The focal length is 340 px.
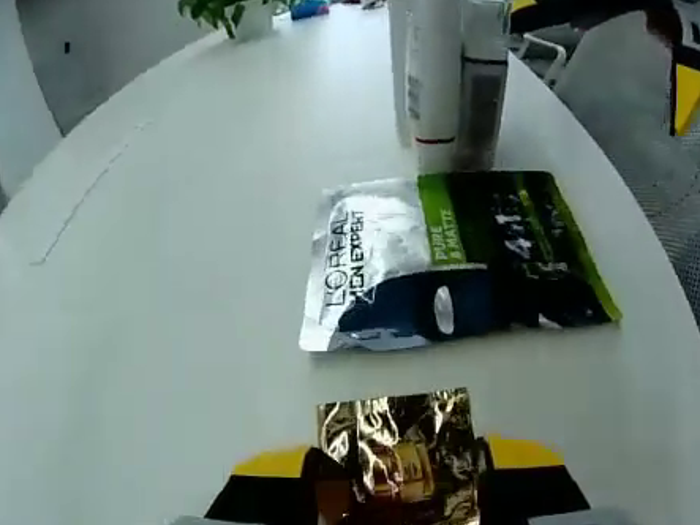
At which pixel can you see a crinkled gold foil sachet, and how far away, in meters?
(398, 465), 0.110 meters

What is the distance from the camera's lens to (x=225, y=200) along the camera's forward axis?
0.785ft

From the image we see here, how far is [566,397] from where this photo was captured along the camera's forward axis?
0.114 meters

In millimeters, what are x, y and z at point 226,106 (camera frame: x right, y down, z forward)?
(-165, -202, 383)

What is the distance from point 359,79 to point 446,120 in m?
0.237

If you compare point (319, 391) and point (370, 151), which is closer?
point (319, 391)

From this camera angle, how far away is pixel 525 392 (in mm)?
121

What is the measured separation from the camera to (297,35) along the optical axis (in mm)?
657

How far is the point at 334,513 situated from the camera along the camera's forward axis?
10.0 cm

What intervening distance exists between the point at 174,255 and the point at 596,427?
26.4 centimetres

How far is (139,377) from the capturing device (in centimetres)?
15.5

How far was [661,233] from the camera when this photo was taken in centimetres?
15.9

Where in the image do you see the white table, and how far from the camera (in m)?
(150, 304), 0.187 m

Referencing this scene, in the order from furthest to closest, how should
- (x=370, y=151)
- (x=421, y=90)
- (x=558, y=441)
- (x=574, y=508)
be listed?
(x=370, y=151)
(x=421, y=90)
(x=558, y=441)
(x=574, y=508)

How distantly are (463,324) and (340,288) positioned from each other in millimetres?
62

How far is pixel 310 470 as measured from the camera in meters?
0.085

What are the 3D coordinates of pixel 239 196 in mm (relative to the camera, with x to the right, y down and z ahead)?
(-83, -49, 239)

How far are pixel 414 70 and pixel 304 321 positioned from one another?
144mm

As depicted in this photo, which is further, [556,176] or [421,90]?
[556,176]

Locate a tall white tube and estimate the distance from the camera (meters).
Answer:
[433,35], 0.137 meters
